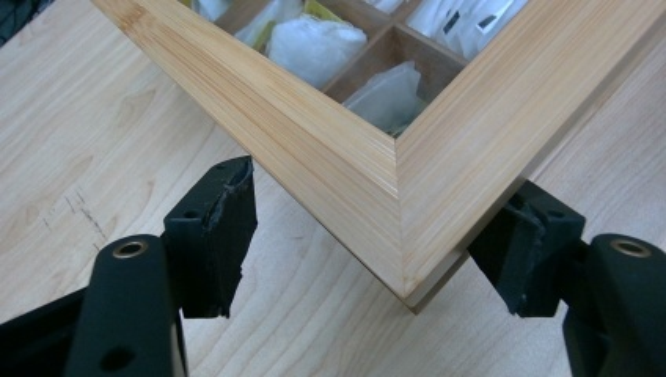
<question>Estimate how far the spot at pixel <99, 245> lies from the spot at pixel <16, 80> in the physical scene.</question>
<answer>19.8 centimetres.</answer>
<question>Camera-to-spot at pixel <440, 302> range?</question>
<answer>16.8 centimetres.</answer>
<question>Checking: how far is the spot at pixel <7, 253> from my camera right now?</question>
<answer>23.5 centimetres.</answer>
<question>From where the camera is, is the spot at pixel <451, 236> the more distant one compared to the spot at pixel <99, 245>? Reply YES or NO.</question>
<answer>NO.</answer>
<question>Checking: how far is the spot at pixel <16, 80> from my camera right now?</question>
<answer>29.8 centimetres.</answer>
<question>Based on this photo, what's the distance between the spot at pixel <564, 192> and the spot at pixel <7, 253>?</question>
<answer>35.2 centimetres.</answer>
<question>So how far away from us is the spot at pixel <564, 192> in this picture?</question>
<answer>17.2 centimetres.</answer>
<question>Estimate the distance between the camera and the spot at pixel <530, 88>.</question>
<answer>8.1 centimetres.</answer>
